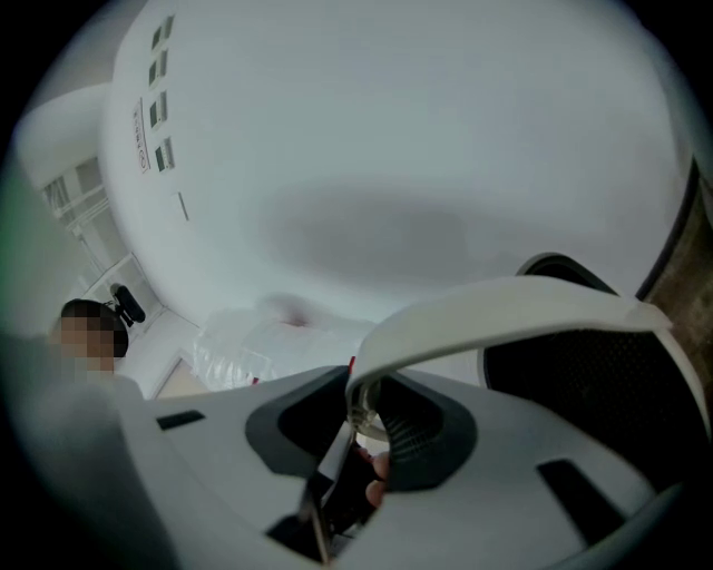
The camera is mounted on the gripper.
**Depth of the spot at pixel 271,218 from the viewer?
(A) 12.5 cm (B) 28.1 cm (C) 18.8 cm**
B

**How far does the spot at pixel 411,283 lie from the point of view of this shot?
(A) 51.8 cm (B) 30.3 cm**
B

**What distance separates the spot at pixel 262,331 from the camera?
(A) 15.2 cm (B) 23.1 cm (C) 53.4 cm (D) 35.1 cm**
D

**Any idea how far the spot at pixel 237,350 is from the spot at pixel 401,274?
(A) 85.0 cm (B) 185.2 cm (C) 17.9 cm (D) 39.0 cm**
D

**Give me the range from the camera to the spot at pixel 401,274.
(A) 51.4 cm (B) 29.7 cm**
B

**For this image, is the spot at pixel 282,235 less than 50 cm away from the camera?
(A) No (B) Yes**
B

